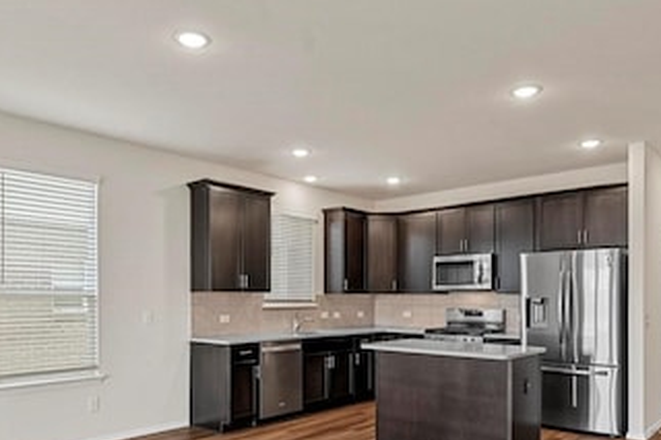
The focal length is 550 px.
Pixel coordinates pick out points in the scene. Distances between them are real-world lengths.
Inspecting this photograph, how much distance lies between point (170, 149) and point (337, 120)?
1.85 metres

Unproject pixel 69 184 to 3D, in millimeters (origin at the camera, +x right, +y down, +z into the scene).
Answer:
(-2321, -290, 4857)

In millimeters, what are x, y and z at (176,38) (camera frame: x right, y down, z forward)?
(-871, -995, 3221)

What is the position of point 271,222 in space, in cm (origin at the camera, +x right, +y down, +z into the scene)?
(-72, 5, 665)

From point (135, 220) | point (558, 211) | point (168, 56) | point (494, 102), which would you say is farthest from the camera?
point (558, 211)

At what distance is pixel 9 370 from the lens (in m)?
4.26

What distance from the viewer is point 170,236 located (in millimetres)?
5549

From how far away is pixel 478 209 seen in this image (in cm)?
698

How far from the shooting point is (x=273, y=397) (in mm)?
5650

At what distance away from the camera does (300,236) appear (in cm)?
727

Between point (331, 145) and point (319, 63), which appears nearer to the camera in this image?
point (319, 63)

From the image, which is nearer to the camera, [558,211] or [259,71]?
[259,71]

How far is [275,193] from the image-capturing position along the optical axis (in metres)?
6.68

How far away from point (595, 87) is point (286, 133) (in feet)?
8.07

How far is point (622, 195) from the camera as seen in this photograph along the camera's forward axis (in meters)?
5.71

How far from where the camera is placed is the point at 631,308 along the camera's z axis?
530 cm

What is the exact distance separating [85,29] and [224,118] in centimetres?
158

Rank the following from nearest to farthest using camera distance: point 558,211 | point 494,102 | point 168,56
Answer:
point 168,56 → point 494,102 → point 558,211

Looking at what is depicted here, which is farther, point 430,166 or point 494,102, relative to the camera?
point 430,166

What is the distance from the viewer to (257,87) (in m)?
3.97

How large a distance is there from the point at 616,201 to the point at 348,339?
3306 mm

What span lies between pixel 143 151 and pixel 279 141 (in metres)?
1.35

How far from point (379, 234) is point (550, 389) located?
312cm
